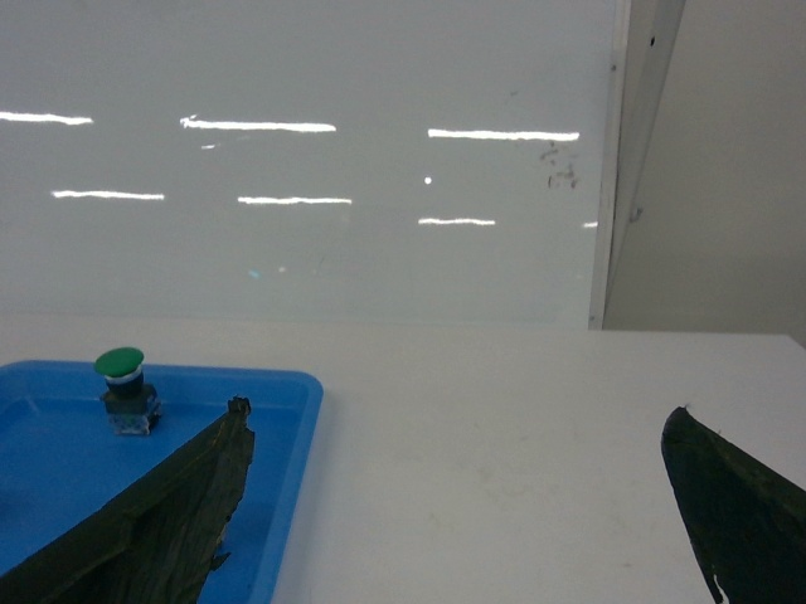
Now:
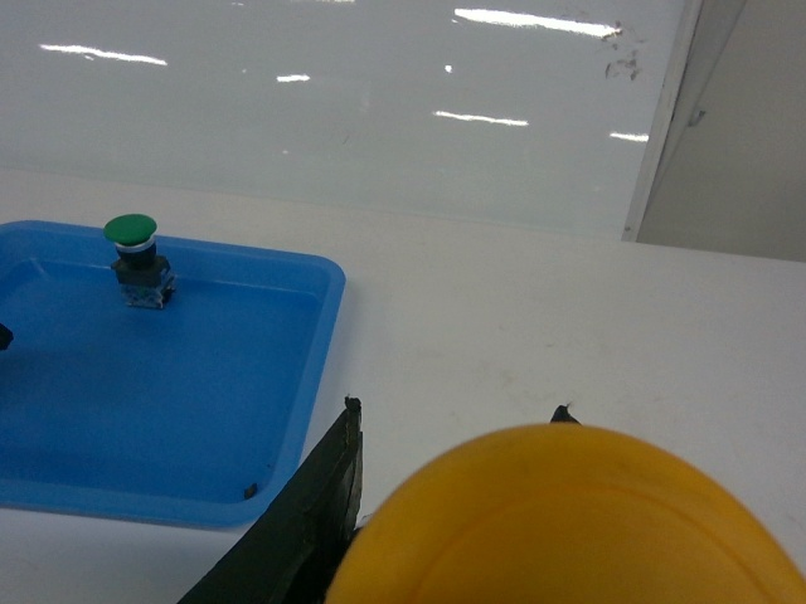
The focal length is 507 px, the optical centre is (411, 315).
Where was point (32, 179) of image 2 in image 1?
[32, 321]
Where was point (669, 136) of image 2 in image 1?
[614, 232]
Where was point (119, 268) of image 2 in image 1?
[107, 399]
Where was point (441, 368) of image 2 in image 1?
[419, 470]
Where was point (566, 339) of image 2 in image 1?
[539, 430]
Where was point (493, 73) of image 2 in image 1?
[448, 193]
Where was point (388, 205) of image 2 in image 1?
[365, 316]
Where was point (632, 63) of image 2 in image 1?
[570, 174]
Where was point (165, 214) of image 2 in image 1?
[157, 343]
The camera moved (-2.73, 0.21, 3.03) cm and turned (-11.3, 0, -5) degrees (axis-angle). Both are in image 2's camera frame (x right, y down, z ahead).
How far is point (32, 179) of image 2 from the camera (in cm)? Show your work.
Match in image 1: (32, 321)
Lens distortion: small
Corrected for the turn = (32, 321) rotated by (11.3, 0, 5) degrees = (28, 186)
Disparity in y = 186 - 179 = 7 px, too small to triangulate
Depth ≈ 58.5 cm
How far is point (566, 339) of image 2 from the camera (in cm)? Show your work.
Match in image 1: (539, 430)
Lens distortion: small
Corrected for the turn = (539, 430) rotated by (11.3, 0, 5) degrees = (530, 339)
Disparity in x = 530 - 566 = -36 px
Pixels from centre = 530 - 411 = 119 px
Depth = (focal length · move right - pixels from centre · move ahead) / disparity = (507 · (-2.73) - 119 · 3.03) / (-36) = (-1384.11 - 360.57) / (-36) = -1744.68 / (-36) = 48.5 cm
